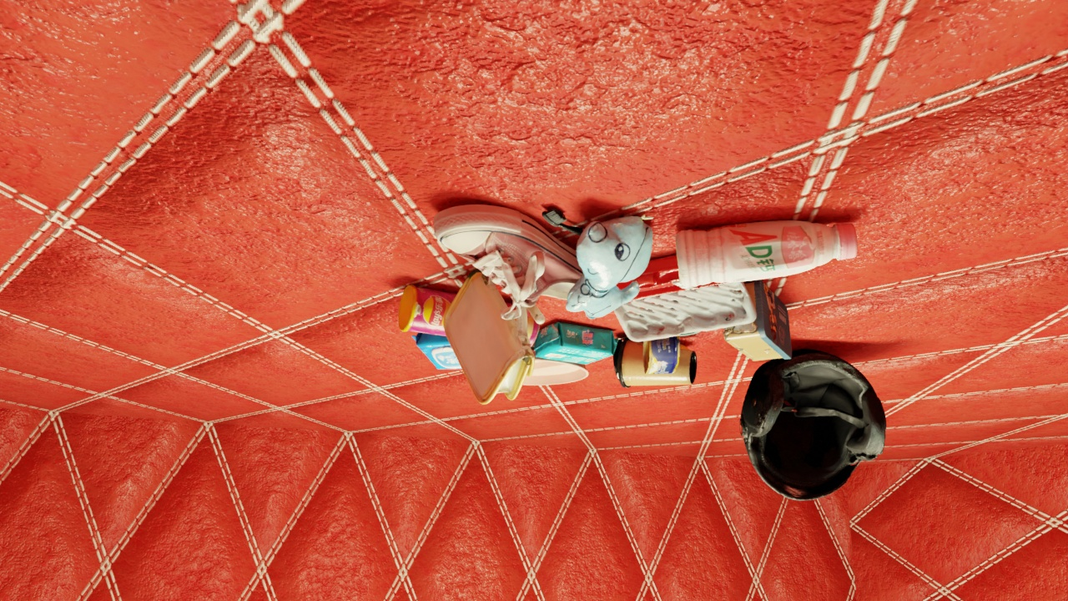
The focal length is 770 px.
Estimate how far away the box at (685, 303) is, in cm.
105.6
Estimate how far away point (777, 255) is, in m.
0.849
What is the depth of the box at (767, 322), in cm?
113.7
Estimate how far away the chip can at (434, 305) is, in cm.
118.7
